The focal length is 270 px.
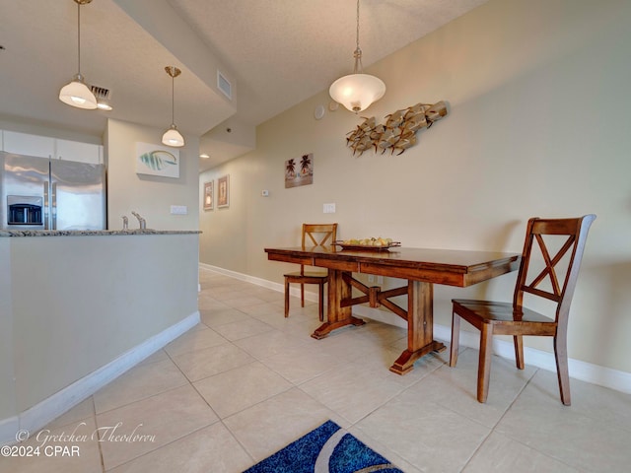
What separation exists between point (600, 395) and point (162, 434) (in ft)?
7.62

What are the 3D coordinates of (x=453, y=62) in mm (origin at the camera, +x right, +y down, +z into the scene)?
(1147, -1451, 2229)

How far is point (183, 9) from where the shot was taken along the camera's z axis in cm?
209

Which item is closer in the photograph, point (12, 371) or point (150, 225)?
point (12, 371)

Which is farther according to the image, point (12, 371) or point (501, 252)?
point (501, 252)

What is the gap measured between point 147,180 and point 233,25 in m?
2.24

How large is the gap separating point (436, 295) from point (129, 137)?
398 cm

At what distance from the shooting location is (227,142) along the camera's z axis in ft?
13.8

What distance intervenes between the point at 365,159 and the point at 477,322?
1931 millimetres

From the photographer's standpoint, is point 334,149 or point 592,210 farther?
point 334,149

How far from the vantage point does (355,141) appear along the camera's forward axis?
2910 millimetres

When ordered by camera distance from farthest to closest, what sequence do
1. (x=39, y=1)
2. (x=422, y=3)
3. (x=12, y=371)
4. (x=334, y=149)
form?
1. (x=334, y=149)
2. (x=422, y=3)
3. (x=39, y=1)
4. (x=12, y=371)

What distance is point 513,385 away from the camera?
5.25 ft

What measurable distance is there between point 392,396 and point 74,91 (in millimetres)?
2697

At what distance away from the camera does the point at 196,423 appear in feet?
4.16

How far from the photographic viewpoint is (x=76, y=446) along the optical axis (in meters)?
1.13

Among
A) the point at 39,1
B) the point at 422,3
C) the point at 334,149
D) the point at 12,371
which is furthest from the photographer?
the point at 334,149

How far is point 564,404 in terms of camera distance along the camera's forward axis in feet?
4.66

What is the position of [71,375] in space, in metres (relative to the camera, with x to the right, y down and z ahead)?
(-1.28, 0.73, 1.41)

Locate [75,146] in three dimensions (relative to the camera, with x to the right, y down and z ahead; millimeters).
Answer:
(-3210, -1206, 3574)

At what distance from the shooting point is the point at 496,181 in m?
2.01

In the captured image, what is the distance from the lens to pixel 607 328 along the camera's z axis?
5.30 ft

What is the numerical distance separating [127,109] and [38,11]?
1.42m
